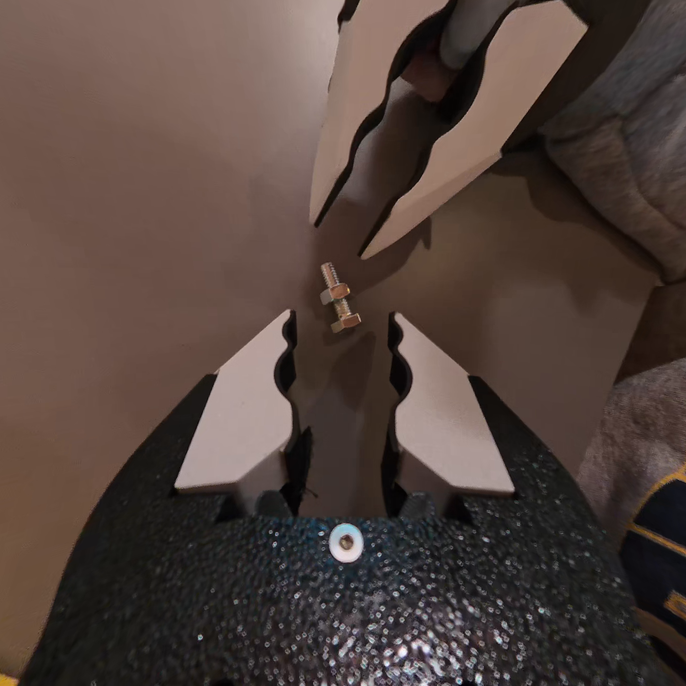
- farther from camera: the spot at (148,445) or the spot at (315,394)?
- The spot at (315,394).
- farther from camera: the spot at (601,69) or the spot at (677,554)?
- The spot at (677,554).
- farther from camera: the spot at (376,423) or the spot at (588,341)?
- The spot at (588,341).
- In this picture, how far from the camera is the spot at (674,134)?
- 156mm.
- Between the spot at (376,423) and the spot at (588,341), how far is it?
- 151mm.
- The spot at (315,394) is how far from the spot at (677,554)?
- 199mm.
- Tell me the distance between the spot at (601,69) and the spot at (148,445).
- 183mm.
